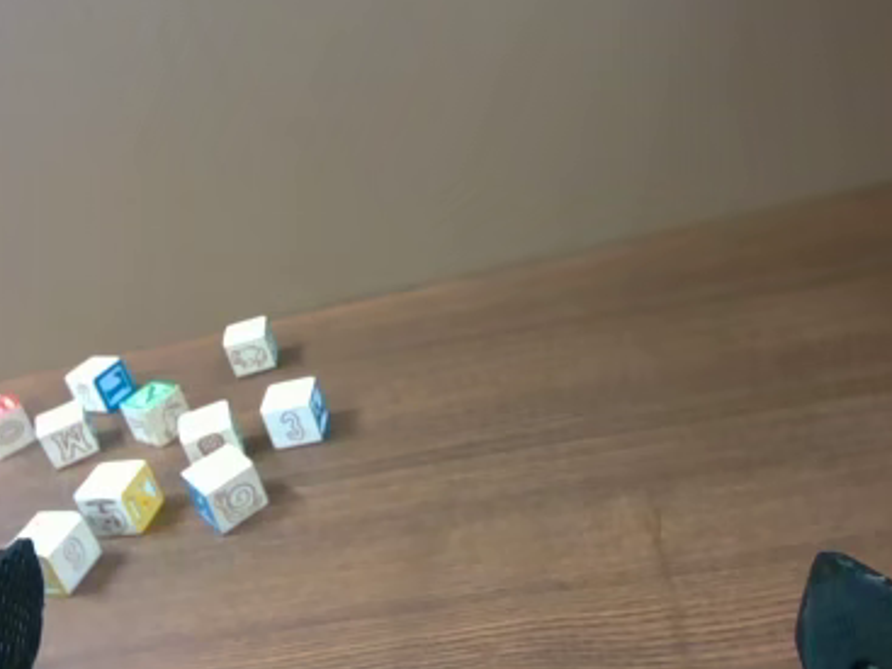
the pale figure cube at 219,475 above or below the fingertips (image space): above
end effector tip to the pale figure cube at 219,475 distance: 33.4 centimetres
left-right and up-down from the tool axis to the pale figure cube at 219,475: left: 10.5 centimetres and down: 18.0 centimetres
